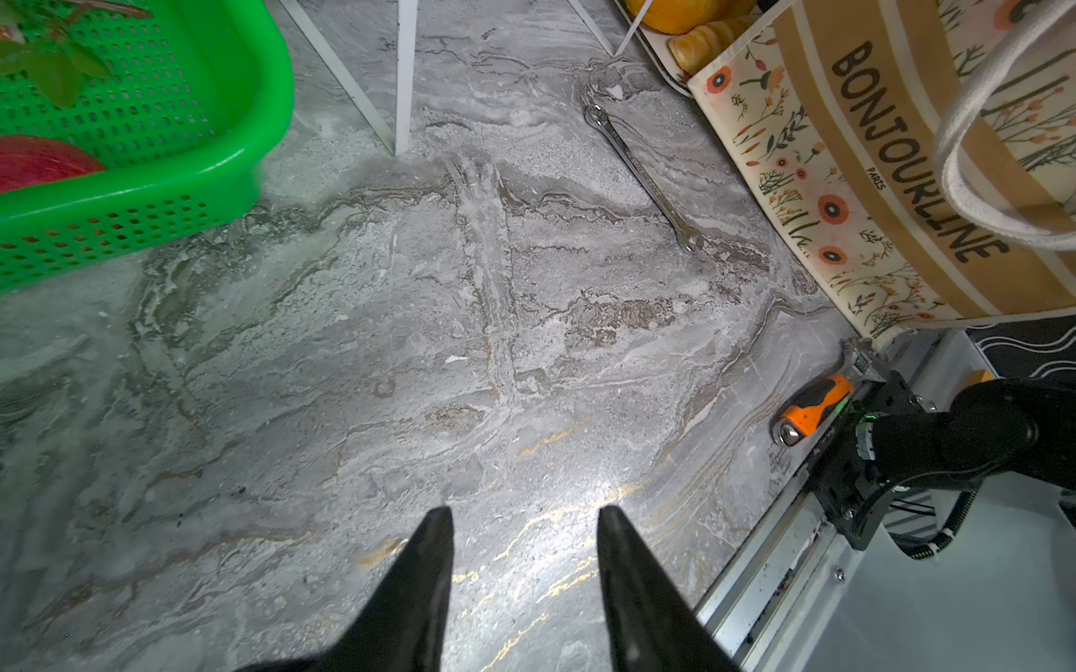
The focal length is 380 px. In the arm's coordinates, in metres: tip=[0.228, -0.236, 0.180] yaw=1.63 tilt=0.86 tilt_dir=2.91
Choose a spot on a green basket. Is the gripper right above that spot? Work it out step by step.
Green basket: pixel (181, 124)
Going straight down, the gripper lands at: (442, 490)
Error right in the image ≈ -0.188 m
Error up in the image ≈ 0.214 m
Image right, in the arm's axes = (cos(yaw), sin(yaw)) = (cos(1.63), sin(1.63)) = (-0.059, 0.998)
Image up, in the arm's axes = (-sin(yaw), cos(yaw)) = (-0.998, -0.059)
Move = error right × image right + error up × image up = -0.188 × (-0.059, 0.998) + 0.214 × (-0.998, -0.059) = (-0.202, -0.200) m
Target = tip + move = (0.228, -0.236) + (-0.202, -0.200) = (0.026, -0.436) m
Distance to move = √((-0.202)² + (-0.200)²) = 0.284 m
Lined up (within 0.02 m)? 0.284 ≥ 0.02, so no
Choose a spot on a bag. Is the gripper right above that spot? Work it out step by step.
Bag: pixel (827, 96)
Going straight down, the gripper lands at: (442, 490)
Error right in the image ≈ 0.313 m
Error up in the image ≈ 0.308 m
Image right, in the arm's axes = (cos(yaw), sin(yaw)) = (cos(1.63), sin(1.63)) = (-0.059, 0.998)
Image up, in the arm's axes = (-sin(yaw), cos(yaw)) = (-0.998, -0.059)
Move = error right × image right + error up × image up = 0.313 × (-0.059, 0.998) + 0.308 × (-0.998, -0.059) = (-0.326, 0.294) m
Target = tip + move = (0.228, -0.236) + (-0.326, 0.294) = (-0.098, 0.058) m
Distance to move = √((-0.326)² + 0.294²) = 0.439 m
Lined up (within 0.02 m)? 0.439 ≥ 0.02, so no
